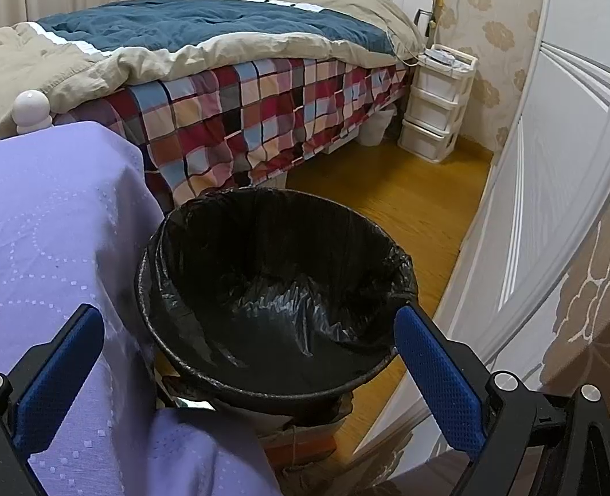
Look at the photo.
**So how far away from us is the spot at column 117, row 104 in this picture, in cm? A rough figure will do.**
Approx. 50 centimeters.

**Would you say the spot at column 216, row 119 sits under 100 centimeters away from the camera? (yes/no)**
Yes.

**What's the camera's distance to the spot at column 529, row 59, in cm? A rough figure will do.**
Approx. 144 centimeters.

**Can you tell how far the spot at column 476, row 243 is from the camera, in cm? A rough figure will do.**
Approx. 87 centimeters.

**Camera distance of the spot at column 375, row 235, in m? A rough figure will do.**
Approx. 0.40 meters.

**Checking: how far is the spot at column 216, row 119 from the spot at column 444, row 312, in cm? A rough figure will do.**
Approx. 71 centimeters.

